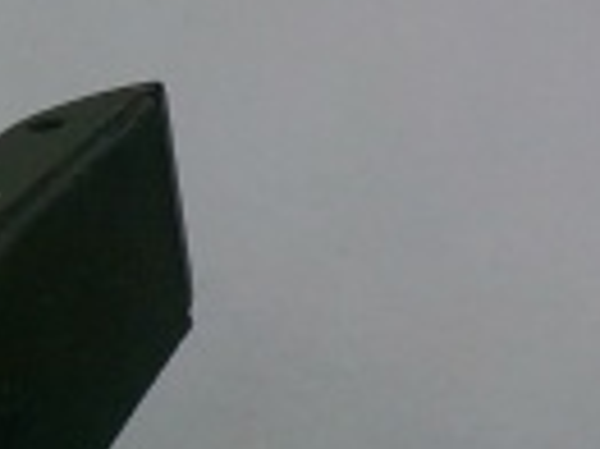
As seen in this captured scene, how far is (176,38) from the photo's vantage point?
0.24 metres

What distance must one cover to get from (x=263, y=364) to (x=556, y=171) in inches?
2.93

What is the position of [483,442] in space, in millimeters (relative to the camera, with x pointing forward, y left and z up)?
(161, -29, -35)

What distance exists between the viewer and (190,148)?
212mm

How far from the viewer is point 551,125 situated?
21.7 centimetres

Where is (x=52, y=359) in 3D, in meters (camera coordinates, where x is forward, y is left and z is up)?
(0.079, 0.016, -0.009)

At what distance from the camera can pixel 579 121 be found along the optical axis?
0.22 meters

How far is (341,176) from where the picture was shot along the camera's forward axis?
0.21 metres

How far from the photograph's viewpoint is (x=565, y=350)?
0.566 ft

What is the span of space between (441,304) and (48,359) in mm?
111

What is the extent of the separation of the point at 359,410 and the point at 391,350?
0.50 inches

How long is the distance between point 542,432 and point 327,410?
3.4cm

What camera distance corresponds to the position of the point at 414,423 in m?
0.16

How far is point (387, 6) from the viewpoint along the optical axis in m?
0.25

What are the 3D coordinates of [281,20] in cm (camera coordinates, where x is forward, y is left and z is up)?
(24.6, 0.4, 4.9)

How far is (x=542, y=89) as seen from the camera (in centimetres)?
22.7
